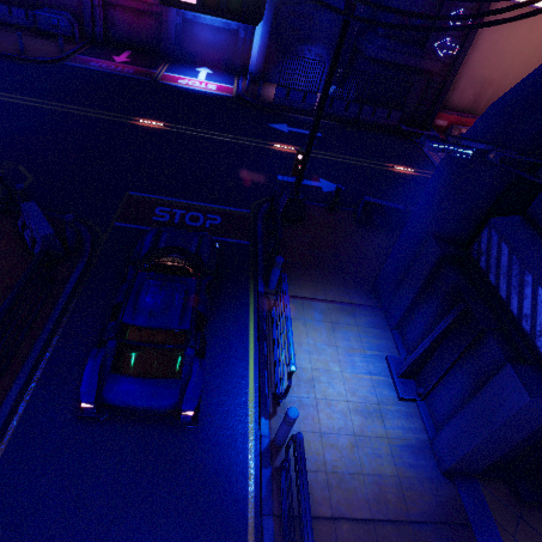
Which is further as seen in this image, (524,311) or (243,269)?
(243,269)

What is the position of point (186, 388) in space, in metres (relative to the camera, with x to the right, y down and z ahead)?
(-1.47, 1.98, 6.81)

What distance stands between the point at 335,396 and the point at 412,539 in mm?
2595

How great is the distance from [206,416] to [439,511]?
4531 mm

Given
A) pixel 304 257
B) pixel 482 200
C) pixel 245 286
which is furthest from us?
pixel 304 257

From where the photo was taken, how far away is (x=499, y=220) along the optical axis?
782 cm

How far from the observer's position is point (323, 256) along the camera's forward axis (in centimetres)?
1204

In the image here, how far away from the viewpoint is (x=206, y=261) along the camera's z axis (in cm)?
918

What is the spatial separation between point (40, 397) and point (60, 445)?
3.44 feet

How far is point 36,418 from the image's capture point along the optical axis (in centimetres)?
711

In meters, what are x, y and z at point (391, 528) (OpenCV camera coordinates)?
(2.03, 4.29, 7.02)

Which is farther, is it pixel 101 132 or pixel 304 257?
pixel 101 132

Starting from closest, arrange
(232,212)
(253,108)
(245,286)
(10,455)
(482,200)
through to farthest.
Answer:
(10,455), (482,200), (245,286), (232,212), (253,108)

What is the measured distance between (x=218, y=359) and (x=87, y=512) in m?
3.48

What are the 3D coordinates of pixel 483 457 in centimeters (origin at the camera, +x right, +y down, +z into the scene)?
(385, 333, 743)

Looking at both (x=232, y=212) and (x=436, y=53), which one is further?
(x=436, y=53)

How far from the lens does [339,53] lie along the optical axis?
32.1 ft

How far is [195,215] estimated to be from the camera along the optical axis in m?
12.5

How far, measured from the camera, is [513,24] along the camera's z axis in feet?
68.8

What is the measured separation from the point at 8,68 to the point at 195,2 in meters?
14.8

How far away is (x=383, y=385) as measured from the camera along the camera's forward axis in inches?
357

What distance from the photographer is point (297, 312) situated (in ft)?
33.1

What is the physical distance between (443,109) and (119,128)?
19989 mm
